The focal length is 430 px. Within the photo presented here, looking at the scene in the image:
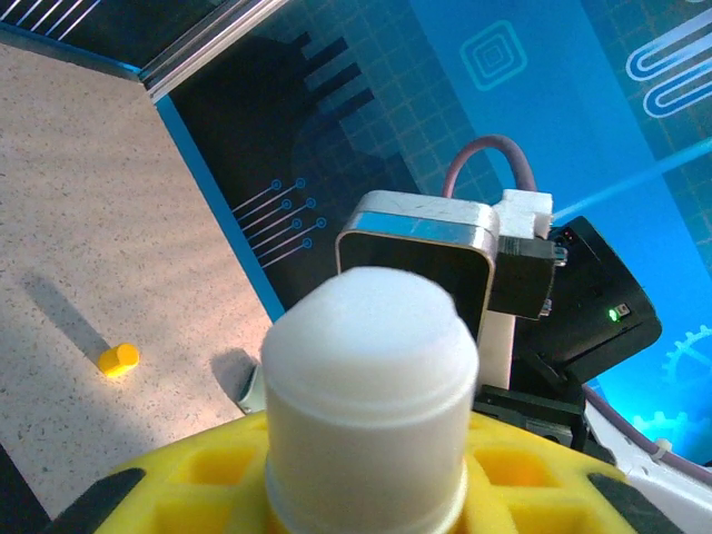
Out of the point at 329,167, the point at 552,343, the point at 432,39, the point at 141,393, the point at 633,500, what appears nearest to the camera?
the point at 633,500

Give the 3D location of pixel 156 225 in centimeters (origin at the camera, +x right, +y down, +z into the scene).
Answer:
(-25.7, -5.3, 55.6)

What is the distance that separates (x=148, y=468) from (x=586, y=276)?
182 mm

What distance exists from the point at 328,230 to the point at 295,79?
0.25 m

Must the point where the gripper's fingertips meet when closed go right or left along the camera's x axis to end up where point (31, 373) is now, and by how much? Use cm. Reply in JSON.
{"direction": "left", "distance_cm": 26.3}

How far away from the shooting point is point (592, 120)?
591 mm

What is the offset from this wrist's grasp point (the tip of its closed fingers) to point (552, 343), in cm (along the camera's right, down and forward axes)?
(8.9, 0.1, 10.4)

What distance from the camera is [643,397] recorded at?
25.51 inches

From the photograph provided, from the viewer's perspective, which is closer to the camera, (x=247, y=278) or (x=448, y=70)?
(x=448, y=70)

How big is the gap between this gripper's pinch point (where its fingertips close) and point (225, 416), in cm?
47.0

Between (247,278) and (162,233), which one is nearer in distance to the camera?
(162,233)

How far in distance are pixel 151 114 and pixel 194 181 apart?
11.8cm

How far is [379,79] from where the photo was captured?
0.66 metres

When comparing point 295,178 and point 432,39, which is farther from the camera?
point 295,178

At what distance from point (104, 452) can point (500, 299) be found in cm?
38.5

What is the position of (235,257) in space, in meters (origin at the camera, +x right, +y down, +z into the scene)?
(-0.191, -0.014, 0.687)

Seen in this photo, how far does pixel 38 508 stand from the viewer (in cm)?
30.8

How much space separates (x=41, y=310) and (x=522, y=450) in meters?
0.43

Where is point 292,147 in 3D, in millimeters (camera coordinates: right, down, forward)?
(-105, -196, 712)

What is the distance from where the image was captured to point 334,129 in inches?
27.10

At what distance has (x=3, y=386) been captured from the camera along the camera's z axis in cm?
32.5

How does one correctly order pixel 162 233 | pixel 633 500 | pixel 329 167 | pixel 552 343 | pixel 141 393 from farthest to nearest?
pixel 329 167 > pixel 162 233 > pixel 141 393 > pixel 552 343 > pixel 633 500

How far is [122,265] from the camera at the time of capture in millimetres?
478

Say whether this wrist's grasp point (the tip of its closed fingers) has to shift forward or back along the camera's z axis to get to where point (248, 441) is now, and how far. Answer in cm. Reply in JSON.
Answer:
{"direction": "back", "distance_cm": 2.0}

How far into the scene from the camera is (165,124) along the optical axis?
70.0cm

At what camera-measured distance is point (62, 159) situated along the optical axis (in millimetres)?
469

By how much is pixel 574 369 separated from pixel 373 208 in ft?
0.47
